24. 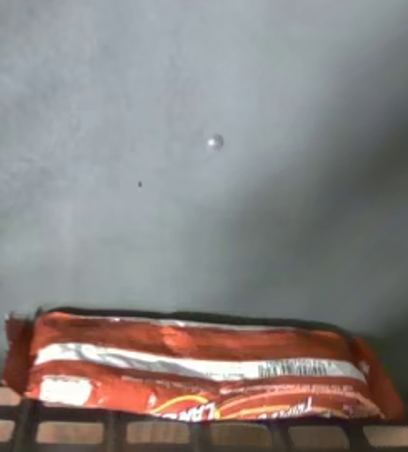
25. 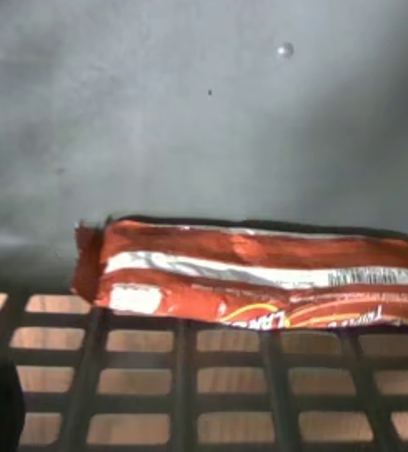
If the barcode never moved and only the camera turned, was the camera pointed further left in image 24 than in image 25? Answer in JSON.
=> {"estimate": "no"}
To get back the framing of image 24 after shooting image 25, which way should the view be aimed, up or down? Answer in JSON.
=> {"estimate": "up"}
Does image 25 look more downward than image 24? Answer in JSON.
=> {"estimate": "yes"}
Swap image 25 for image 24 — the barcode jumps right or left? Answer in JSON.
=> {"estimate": "left"}
